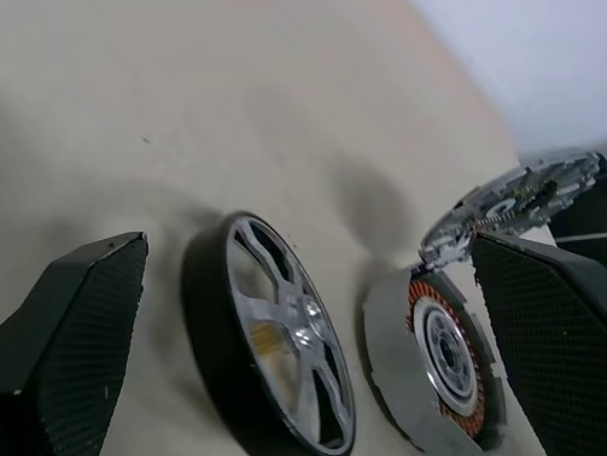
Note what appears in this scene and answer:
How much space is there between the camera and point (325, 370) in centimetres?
15.0

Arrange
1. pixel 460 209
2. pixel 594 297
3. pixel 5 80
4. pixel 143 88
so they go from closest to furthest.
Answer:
pixel 594 297
pixel 5 80
pixel 143 88
pixel 460 209

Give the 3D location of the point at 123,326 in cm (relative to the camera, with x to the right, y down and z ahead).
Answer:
(-3.4, 1.9, 8.8)

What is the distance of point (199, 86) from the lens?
20.1 centimetres

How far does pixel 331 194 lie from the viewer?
0.855 ft

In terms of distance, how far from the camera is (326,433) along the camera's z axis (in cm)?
14.6

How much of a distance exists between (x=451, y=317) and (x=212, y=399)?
183 millimetres

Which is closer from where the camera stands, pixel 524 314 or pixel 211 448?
pixel 524 314

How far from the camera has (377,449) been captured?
19.9 centimetres

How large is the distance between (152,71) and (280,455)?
142 mm

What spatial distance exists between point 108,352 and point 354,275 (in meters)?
0.179

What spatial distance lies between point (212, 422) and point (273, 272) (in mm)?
46

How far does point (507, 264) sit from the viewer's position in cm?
9.3

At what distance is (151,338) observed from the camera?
131mm

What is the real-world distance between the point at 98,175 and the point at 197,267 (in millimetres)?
47

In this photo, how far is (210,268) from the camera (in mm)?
122

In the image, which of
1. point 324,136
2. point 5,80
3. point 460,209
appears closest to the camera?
point 5,80

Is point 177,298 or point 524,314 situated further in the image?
point 177,298

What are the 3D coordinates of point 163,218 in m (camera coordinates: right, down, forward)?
(-0.046, -0.003, 0.154)

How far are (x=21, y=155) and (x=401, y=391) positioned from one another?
170mm

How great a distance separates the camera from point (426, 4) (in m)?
0.688

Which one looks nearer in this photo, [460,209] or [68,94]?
[68,94]

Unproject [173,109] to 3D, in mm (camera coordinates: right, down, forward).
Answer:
(-51, -46, 181)
